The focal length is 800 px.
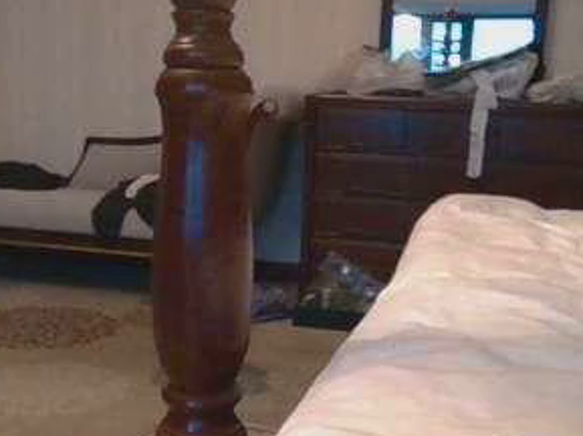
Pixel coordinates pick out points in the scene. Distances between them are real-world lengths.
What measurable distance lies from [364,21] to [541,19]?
2.491ft

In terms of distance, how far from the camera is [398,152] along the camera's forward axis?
3.218 metres

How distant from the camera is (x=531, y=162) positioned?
3105 millimetres

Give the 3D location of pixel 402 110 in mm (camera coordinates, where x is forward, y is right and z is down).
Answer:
(3192, 435, -419)

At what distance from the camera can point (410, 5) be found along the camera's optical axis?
11.735 ft

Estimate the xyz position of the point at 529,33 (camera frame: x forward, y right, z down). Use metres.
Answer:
(3.490, 1.013, -0.781)

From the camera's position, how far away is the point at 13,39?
4.045 meters

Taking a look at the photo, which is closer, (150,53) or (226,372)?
(226,372)

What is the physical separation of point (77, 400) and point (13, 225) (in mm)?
1397

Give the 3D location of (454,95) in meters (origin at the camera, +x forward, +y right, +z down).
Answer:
(3.176, 0.636, -0.471)

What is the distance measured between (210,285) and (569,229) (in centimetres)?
91.8

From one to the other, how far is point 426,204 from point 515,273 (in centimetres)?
231.3

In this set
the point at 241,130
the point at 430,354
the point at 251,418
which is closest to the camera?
the point at 430,354

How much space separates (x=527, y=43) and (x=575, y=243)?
242.7cm

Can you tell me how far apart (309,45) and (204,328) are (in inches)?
122.82

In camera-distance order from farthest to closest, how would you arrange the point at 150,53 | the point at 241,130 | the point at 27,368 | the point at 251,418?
the point at 150,53, the point at 27,368, the point at 251,418, the point at 241,130

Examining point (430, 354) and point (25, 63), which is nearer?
point (430, 354)

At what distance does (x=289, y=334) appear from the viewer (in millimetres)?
2947

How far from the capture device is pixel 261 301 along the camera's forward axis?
325.9cm

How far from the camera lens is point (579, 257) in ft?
3.689

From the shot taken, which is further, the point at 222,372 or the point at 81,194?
the point at 81,194

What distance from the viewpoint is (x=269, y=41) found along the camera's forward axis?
148.15 inches

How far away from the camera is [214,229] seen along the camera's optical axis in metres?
0.733
